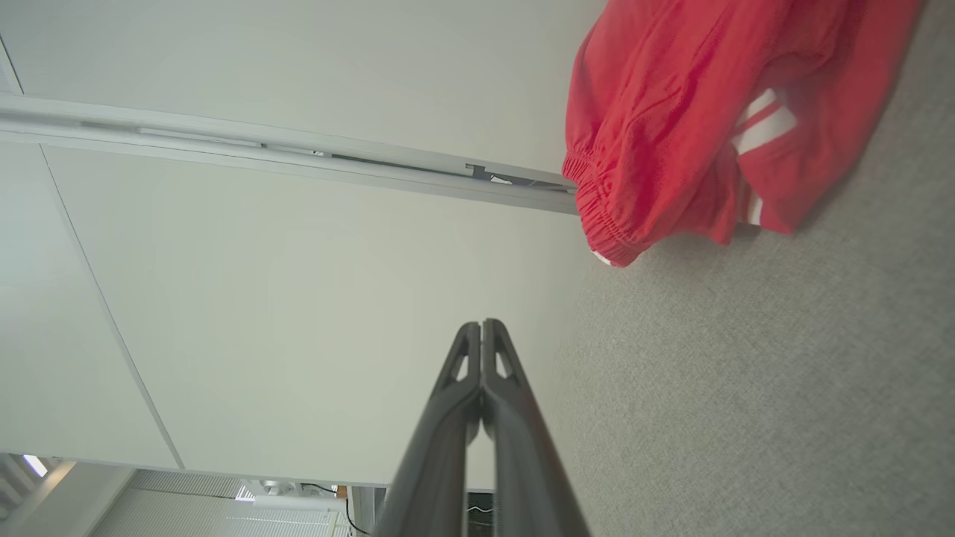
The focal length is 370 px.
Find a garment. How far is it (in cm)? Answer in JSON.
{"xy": [694, 127], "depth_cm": 14.9}
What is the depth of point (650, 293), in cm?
25.3
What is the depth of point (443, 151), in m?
0.63
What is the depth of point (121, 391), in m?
0.92
